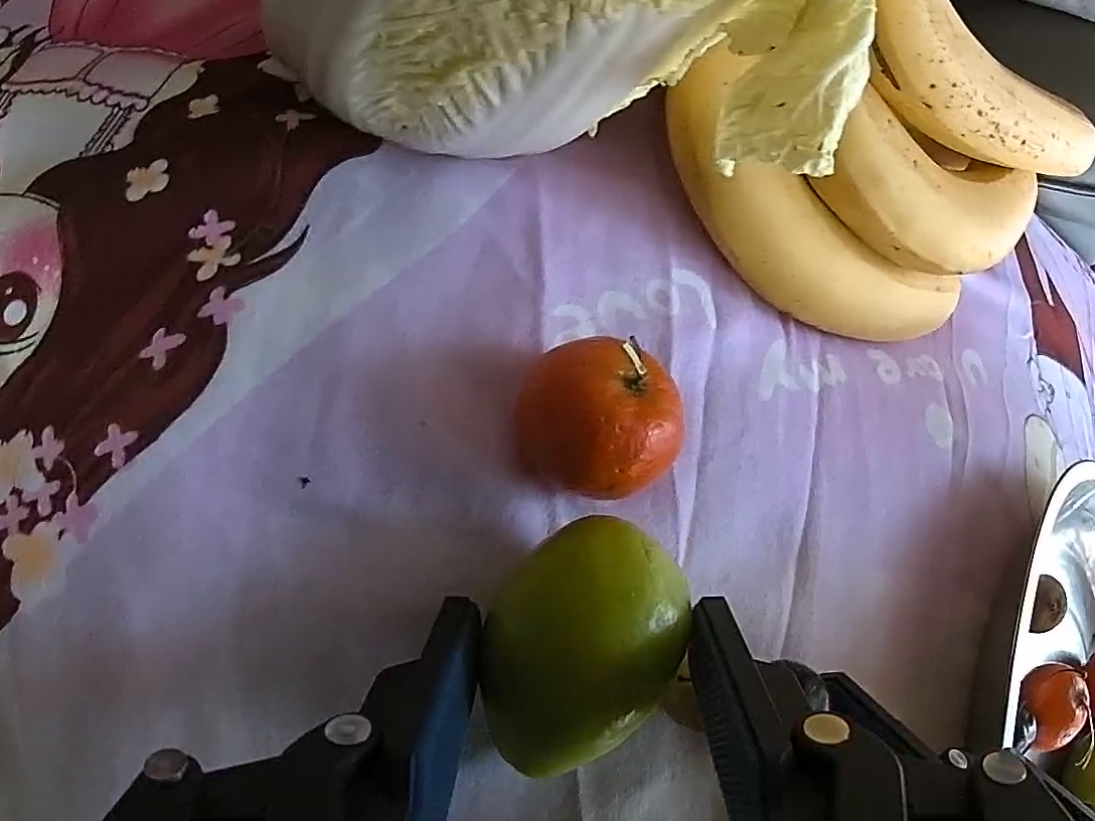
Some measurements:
Input: Can I get the width of the green fruit seen at (x=584, y=638)?
[1] 29.9 centimeters [2] 16.4 centimeters [3] 9.0 centimeters [4] 4.9 centimeters
Output: [4]
Input: Which is farther away in this picture, the green fruit seen at (x=584, y=638) or the steel bowl?
[1] the green fruit [2] the steel bowl
Output: [2]
Input: Please determine how far apart the steel bowl seen at (x=1087, y=543) and the green fruit seen at (x=584, y=638) are.
[1] 30.2 centimeters [2] 122.5 centimeters [3] 246.9 centimeters [4] 60.8 centimeters
Output: [1]
